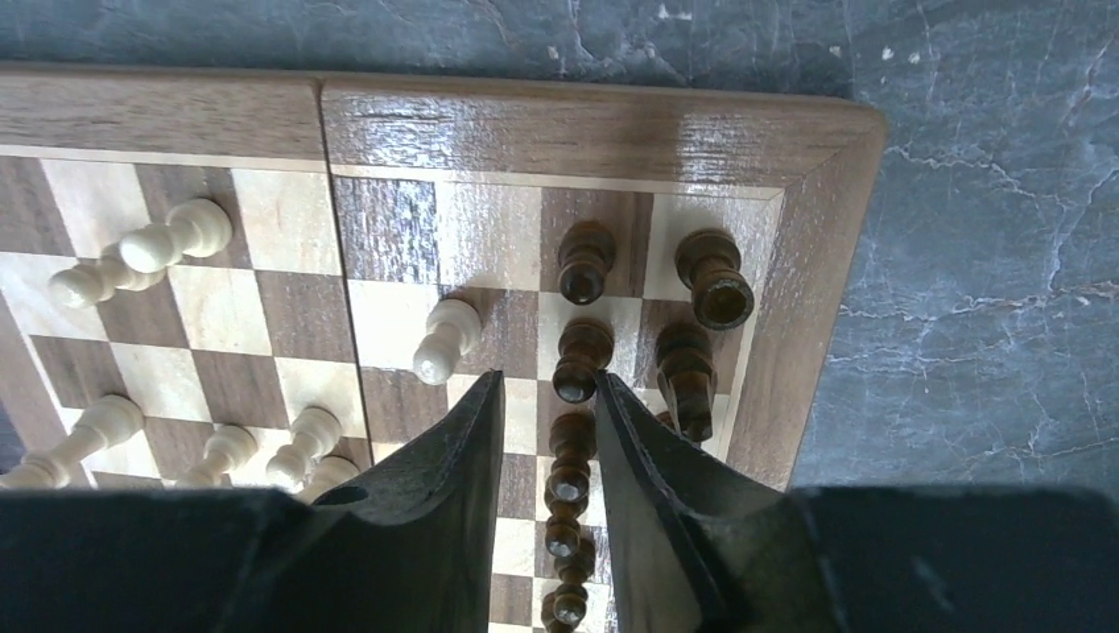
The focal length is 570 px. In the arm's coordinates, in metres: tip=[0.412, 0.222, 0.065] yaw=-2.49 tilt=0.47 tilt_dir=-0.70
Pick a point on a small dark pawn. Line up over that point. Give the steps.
Small dark pawn: pixel (585, 339)
Spot straight below the gripper: (549, 384)
Error right in the image ≈ 0.008 m
Error up in the image ≈ 0.004 m
Image right, in the arm's axes = (cos(yaw), sin(yaw)) = (cos(-2.49), sin(-2.49)) = (-0.795, -0.606)
Image up, in the arm's axes = (-sin(yaw), cos(yaw)) = (0.606, -0.795)
Move = error right × image right + error up × image up = 0.008 × (-0.795, -0.606) + 0.004 × (0.606, -0.795) = (-0.004, -0.008) m
Goal = tip + move = (0.412, 0.222) + (-0.004, -0.008) = (0.408, 0.214) m
Length of the move = √((-0.004)² + (-0.008)²) = 0.009 m
Already lined up (within 0.02 m)? 0.009 < 0.02, so yes
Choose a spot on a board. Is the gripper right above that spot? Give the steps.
Board: pixel (401, 185)
Spot straight below the gripper: (549, 384)
Error right in the image ≈ -0.043 m
Error up in the image ≈ 0.047 m
Image right, in the arm's axes = (cos(yaw), sin(yaw)) = (cos(-2.49), sin(-2.49)) = (-0.795, -0.606)
Image up, in the arm's axes = (-sin(yaw), cos(yaw)) = (0.606, -0.795)
Move = error right × image right + error up × image up = -0.043 × (-0.795, -0.606) + 0.047 × (0.606, -0.795) = (0.063, -0.011) m
Goal = tip + move = (0.412, 0.222) + (0.063, -0.011) = (0.475, 0.211) m
Length of the move = √(0.063² + (-0.011)²) = 0.064 m
Lined up (within 0.02 m)? 0.064 ≥ 0.02, so no
